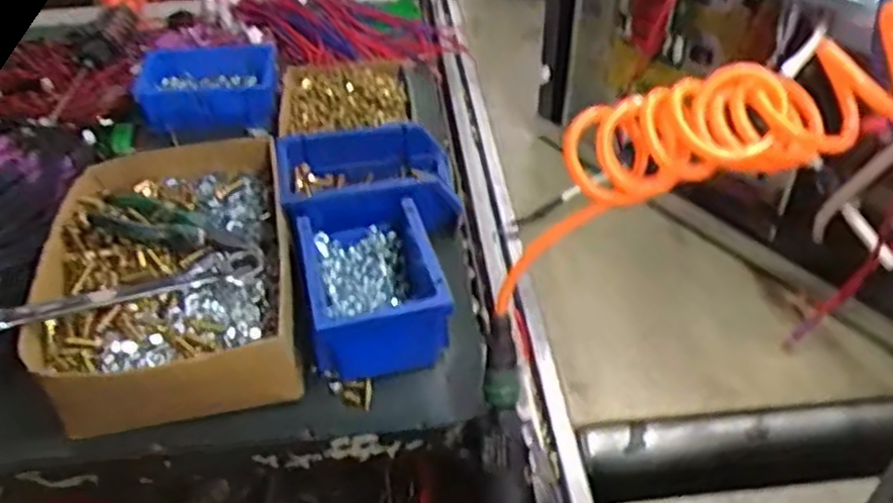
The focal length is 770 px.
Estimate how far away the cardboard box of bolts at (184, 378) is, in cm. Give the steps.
Edges: (158, 148), (156, 425)
Actual size ~ 22.5 cm
Apparent size = sqrt((158 - 156)**2 + (425 - 148)**2) = 277 px
Depth = focal length * actual size / apparent size = 770 * 22.5 / 277 = 62.5 cm
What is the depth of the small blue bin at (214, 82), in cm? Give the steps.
Edges: (132, 92), (279, 83)
Actual size ~ 16.3 cm
Apparent size = sqrt((279 - 132)**2 + (92 - 83)**2) = 147 px
Depth = focal length * actual size / apparent size = 770 * 16.3 / 147 = 85.4 cm
